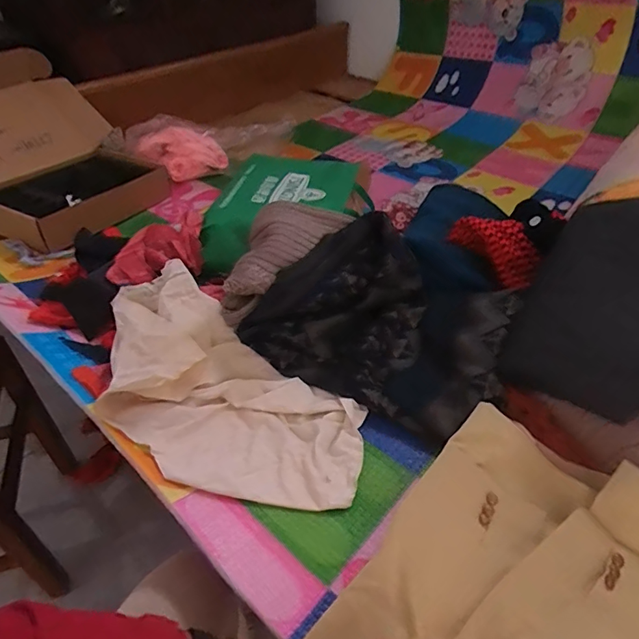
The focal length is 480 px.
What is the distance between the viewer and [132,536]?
3.651 feet

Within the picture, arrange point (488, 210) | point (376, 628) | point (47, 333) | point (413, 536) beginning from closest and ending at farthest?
point (376, 628) < point (413, 536) < point (47, 333) < point (488, 210)

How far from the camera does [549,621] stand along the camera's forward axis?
485mm

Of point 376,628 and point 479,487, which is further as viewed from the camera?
point 479,487

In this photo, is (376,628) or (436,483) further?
(436,483)

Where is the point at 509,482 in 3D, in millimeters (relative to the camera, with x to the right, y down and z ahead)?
(241, 207, 606)

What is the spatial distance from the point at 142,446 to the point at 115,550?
642 millimetres

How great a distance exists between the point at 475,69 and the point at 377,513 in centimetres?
167.8

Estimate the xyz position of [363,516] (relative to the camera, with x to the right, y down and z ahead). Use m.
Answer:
(0.056, 0.252, 0.610)

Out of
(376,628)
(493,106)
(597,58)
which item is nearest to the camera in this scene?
(376,628)

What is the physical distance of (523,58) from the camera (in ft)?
5.346

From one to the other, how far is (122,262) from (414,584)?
70.4 centimetres

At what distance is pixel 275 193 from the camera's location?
1046 millimetres

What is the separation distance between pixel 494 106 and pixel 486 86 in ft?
0.267

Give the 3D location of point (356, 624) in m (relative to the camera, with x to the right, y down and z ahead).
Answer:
(0.039, 0.318, 0.497)

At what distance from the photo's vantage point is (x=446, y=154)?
147.9 centimetres

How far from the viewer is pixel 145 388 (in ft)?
2.160

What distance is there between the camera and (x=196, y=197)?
4.188 ft

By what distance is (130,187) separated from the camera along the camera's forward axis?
1.113 metres

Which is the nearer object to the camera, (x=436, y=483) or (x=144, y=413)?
(x=436, y=483)

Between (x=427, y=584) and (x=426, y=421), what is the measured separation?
0.730ft

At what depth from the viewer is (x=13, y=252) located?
102.2 centimetres

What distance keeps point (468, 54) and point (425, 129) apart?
0.365 meters
